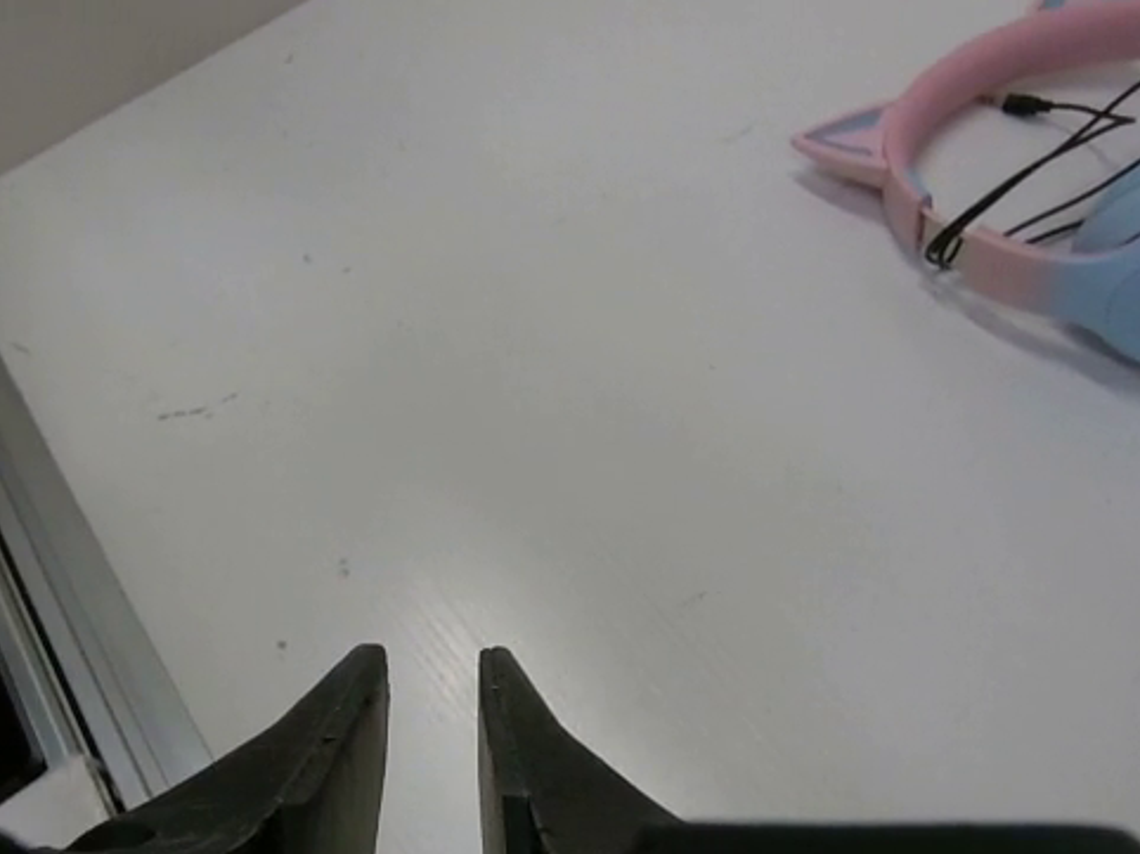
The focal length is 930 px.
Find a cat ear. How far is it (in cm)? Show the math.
Pixel: (847, 143)
Opposite edges: (795, 146), (881, 146)
Apparent size = 881 - 795 = 86 px
Actual size ≈ 3.7 cm
Distance = focal length · actual size / apparent size = 930 · 3.7 / 86 = 40.0 cm
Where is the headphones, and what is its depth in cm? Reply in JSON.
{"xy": [1124, 282], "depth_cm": 32.7}
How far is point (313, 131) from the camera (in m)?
0.534
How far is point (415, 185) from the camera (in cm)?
49.3
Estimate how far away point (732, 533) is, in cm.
35.9
